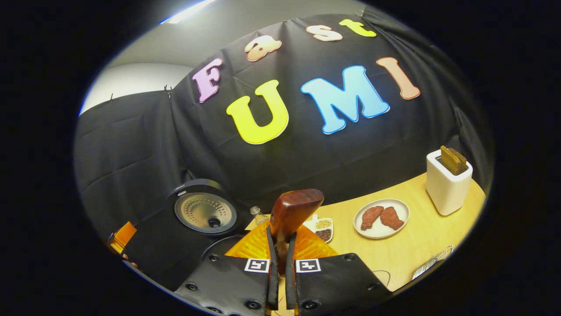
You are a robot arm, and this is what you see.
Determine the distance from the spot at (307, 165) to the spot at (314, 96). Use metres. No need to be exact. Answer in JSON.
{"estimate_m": 0.39}
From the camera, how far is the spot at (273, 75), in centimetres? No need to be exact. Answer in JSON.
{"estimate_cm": 64}
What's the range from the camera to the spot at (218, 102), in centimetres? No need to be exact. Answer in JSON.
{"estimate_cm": 78}
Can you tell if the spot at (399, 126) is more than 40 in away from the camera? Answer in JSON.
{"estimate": false}
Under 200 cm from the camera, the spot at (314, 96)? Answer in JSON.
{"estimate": true}
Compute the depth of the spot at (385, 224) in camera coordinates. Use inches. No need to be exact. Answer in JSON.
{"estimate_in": 13}
